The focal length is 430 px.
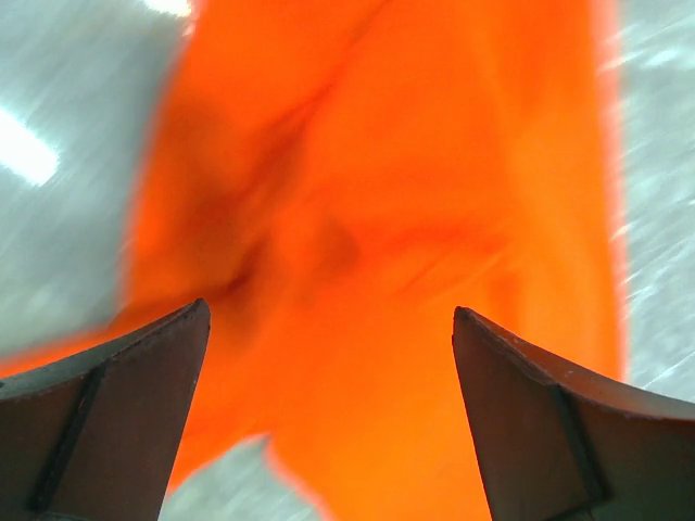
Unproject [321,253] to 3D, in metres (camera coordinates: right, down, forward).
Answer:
(-0.014, -0.006, 0.244)

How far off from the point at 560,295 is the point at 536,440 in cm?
30.0

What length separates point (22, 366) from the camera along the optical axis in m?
0.206

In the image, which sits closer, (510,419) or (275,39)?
(510,419)

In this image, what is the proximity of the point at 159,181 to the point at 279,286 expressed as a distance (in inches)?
3.30

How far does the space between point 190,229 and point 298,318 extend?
83mm

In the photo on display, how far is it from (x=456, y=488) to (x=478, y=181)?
322 mm

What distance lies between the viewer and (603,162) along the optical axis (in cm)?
30.4

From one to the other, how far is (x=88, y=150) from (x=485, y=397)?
0.180 meters

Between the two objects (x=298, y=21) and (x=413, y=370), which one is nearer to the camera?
(x=298, y=21)

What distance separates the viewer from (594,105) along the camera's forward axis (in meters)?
0.278

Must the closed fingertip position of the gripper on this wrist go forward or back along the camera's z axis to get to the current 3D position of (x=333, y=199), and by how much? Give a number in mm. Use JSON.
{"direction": "forward", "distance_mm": 83}

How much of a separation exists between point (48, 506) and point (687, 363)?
2.153 ft

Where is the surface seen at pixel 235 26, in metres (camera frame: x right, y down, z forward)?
(-0.047, -0.101, 0.179)

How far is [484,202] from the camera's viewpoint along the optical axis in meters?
0.270

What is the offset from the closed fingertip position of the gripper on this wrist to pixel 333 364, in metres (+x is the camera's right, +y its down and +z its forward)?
(-0.002, 0.049, 0.133)

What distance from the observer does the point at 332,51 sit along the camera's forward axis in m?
0.199

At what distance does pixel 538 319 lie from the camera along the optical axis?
0.351 meters

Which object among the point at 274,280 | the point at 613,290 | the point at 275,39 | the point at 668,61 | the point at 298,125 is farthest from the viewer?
the point at 613,290

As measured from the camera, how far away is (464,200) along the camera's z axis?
0.263m

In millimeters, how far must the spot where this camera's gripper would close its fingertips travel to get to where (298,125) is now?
105

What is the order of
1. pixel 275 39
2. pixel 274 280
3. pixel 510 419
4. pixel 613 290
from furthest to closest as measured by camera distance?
1. pixel 613 290
2. pixel 274 280
3. pixel 275 39
4. pixel 510 419

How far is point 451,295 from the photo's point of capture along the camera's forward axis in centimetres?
29.8

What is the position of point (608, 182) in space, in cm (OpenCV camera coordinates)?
(19.8, -6.0, 31.7)

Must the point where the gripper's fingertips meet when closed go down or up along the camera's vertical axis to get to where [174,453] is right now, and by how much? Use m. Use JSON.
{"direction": "down", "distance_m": 0.038}

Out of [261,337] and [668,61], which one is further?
[668,61]

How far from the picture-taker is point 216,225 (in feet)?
0.700
